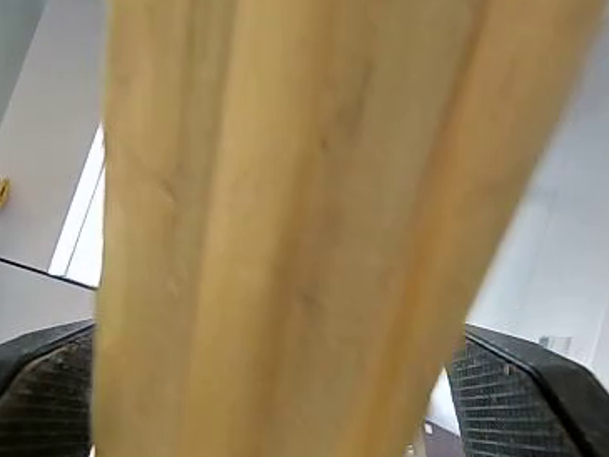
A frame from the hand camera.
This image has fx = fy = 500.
**is point (x=176, y=232) further away than 40 mm from cam
Answer yes or no.**
yes

**How far is point (x=526, y=431) from me, looking through this camera?**
The distance from the camera to point (x=526, y=431) comes out to 67 mm.

**How far away from the viewer does point (x=478, y=59) sit?**
The z-distance from the camera to point (x=478, y=59) is 55 mm.

